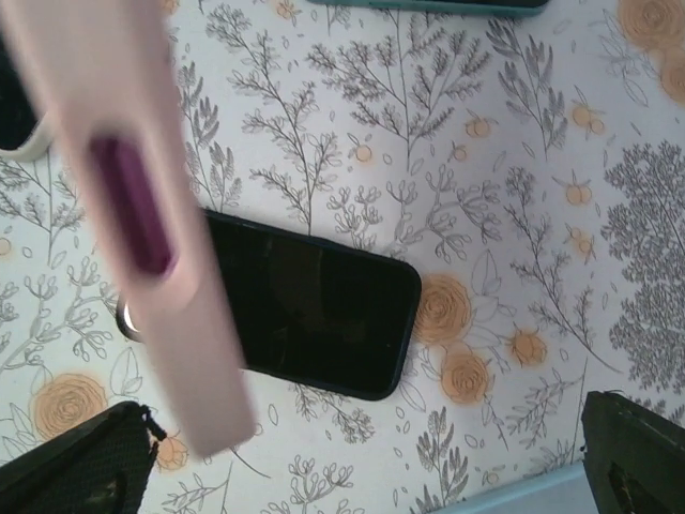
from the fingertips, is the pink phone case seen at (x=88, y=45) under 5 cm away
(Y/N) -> N
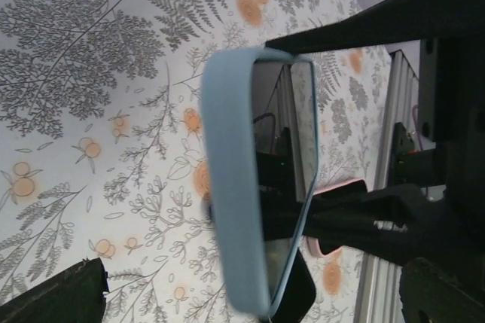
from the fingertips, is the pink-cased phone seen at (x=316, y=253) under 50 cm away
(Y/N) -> Y
